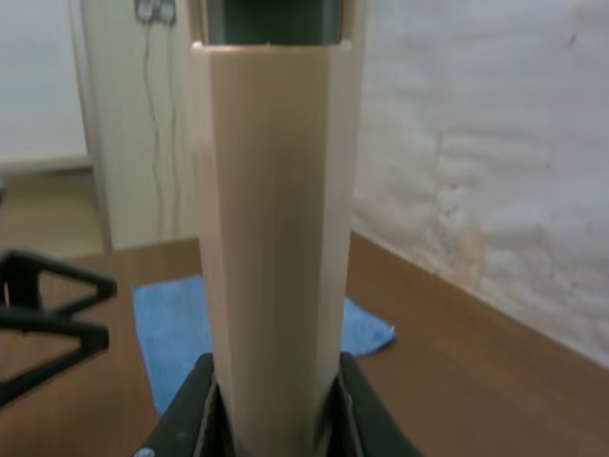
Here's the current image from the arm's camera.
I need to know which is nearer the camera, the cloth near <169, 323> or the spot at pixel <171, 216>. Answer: the cloth near <169, 323>
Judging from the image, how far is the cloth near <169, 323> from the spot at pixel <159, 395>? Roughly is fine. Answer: 143 millimetres
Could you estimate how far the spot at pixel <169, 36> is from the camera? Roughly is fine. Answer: 1563 millimetres
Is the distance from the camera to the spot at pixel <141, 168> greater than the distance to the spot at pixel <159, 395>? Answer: yes
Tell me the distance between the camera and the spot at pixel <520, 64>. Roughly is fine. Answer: 567 millimetres
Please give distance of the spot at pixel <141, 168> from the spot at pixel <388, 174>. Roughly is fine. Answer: 1152 millimetres
